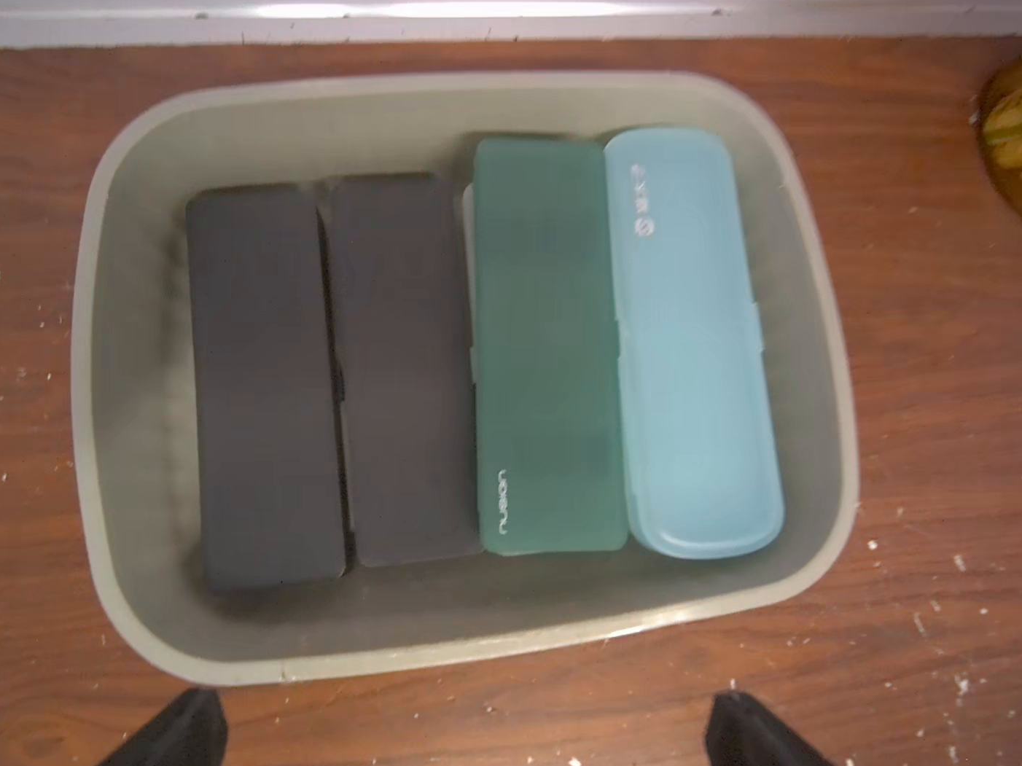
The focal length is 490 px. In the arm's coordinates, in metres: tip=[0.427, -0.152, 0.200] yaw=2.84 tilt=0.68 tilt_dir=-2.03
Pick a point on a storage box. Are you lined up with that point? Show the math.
Storage box: pixel (481, 606)
Spot straight below the gripper: (425, 577)
Error right in the image ≈ 0.026 m
Error up in the image ≈ -0.011 m
Image right, in the arm's axes = (cos(yaw), sin(yaw)) = (cos(2.84), sin(2.84)) = (-0.955, 0.297)
Image up, in the arm's axes = (-sin(yaw), cos(yaw)) = (-0.297, -0.955)
Move = error right × image right + error up × image up = 0.026 × (-0.955, 0.297) + (-0.011) × (-0.297, -0.955) = (-0.022, 0.018) m
New position = tip + move = (0.427, -0.152) + (-0.022, 0.018) = (0.405, -0.134) m
Length of the move = √((-0.022)² + 0.018²) = 0.028 m
Lined up (within 0.02 m)? 0.028 ≥ 0.02, so no
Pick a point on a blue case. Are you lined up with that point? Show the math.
Blue case: pixel (700, 436)
Spot straight below the gripper: (425, 577)
Error right in the image ≈ 0.138 m
Error up in the image ≈ 0.067 m
Image right, in the arm's axes = (cos(yaw), sin(yaw)) = (cos(2.84), sin(2.84)) = (-0.955, 0.297)
Image up, in the arm's axes = (-sin(yaw), cos(yaw)) = (-0.297, -0.955)
Move = error right × image right + error up × image up = 0.138 × (-0.955, 0.297) + 0.067 × (-0.297, -0.955) = (-0.152, -0.023) m
New position = tip + move = (0.427, -0.152) + (-0.152, -0.023) = (0.275, -0.175) m
Length of the move = √((-0.152)² + (-0.023)²) = 0.154 m
Lined up (within 0.02 m)? 0.154 ≥ 0.02, so no
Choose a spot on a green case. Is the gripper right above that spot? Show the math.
Green case: pixel (544, 290)
Spot straight below the gripper: (425, 577)
Error right in the image ≈ 0.057 m
Error up in the image ≈ 0.136 m
Image right, in the arm's axes = (cos(yaw), sin(yaw)) = (cos(2.84), sin(2.84)) = (-0.955, 0.297)
Image up, in the arm's axes = (-sin(yaw), cos(yaw)) = (-0.297, -0.955)
Move = error right × image right + error up × image up = 0.057 × (-0.955, 0.297) + 0.136 × (-0.297, -0.955) = (-0.095, -0.113) m
New position = tip + move = (0.427, -0.152) + (-0.095, -0.113) = (0.332, -0.265) m
Length of the move = √((-0.095)² + (-0.113)²) = 0.148 m
Lined up (within 0.02 m)? 0.148 ≥ 0.02, so no
